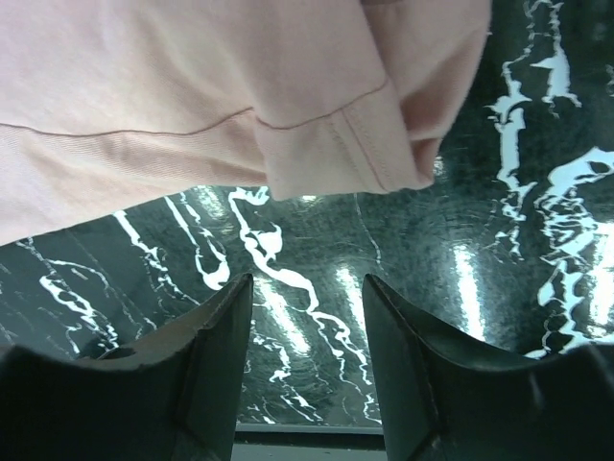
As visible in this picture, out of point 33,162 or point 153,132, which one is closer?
point 153,132

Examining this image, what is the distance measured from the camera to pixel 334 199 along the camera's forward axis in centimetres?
17.0

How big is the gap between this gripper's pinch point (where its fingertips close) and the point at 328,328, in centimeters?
9.1

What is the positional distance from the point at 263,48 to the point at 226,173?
0.178 ft

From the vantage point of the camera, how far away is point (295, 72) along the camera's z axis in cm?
9.7

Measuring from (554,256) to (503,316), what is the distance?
0.045 metres

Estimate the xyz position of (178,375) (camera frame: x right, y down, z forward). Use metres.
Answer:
(-0.024, 0.026, 0.069)

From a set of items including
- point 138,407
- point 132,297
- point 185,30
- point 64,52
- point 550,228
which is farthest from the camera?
point 132,297

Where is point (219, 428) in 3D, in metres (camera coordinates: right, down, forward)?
(-0.024, 0.051, 0.098)

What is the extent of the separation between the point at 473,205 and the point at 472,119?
3.8cm

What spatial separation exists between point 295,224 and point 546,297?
129 mm

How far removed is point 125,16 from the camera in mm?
105

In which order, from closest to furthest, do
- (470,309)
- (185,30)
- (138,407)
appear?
(138,407) < (185,30) < (470,309)

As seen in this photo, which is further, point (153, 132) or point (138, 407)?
point (153, 132)

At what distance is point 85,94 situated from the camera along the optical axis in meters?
0.128

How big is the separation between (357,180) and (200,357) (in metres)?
0.071

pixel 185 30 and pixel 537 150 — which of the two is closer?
pixel 185 30

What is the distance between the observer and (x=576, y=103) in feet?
0.415

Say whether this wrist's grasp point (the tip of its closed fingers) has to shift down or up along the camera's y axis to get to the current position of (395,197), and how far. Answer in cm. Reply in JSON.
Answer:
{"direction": "up", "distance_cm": 3.5}

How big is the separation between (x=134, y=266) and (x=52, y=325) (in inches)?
5.15

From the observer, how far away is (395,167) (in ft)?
0.384

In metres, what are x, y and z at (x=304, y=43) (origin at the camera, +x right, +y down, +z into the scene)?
(-0.002, -0.047, 0.093)

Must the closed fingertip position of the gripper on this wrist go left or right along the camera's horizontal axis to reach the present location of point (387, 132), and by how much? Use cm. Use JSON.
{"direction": "right", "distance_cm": 2.4}

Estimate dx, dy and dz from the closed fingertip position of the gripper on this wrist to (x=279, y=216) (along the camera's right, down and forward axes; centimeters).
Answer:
(-1.3, -2.8, 3.3)

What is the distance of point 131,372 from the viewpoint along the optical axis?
54mm

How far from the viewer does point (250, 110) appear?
4.74 inches

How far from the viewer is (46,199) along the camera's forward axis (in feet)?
0.605
